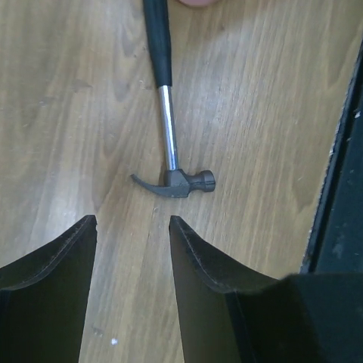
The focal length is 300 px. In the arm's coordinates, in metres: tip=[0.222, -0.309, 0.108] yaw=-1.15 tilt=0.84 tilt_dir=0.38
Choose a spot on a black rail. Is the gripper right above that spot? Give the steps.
Black rail: pixel (354, 190)
Where the gripper would land: (130, 203)
Offset right in the image ≈ 0.193 m
Offset up in the image ≈ 0.010 m
Image right, in the arm's axes = (cos(yaw), sin(yaw)) = (cos(-1.15), sin(-1.15)) = (0.408, -0.913)
Image up, in the arm's axes = (-sin(yaw), cos(yaw)) = (0.913, 0.408)
Move = offset right · image right + offset up · image up = 0.193 · (0.408, -0.913) + 0.010 · (0.913, 0.408) = (0.088, -0.172) m
Goal = tip + move = (0.222, -0.309) + (0.088, -0.172) = (0.310, -0.481) m
Distance to move = √(0.088² + (-0.172)²) = 0.193 m
Lined up (within 0.02 m)? 0.193 ≥ 0.02, so no
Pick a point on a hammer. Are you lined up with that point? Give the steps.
Hammer: pixel (170, 151)
Where the gripper would land: (130, 203)
Offset right in the image ≈ 0.030 m
Offset up in the image ≈ 0.041 m
Image right, in the arm's axes = (cos(yaw), sin(yaw)) = (cos(-1.15), sin(-1.15)) = (0.408, -0.913)
Image up, in the arm's axes = (-sin(yaw), cos(yaw)) = (0.913, 0.408)
Move = offset right · image right + offset up · image up = 0.030 · (0.408, -0.913) + 0.041 · (0.913, 0.408) = (0.050, -0.011) m
Goal = tip + move = (0.222, -0.309) + (0.050, -0.011) = (0.272, -0.320) m
Distance to move = √(0.050² + (-0.011)²) = 0.051 m
Lined up (within 0.02 m)? 0.051 ≥ 0.02, so no
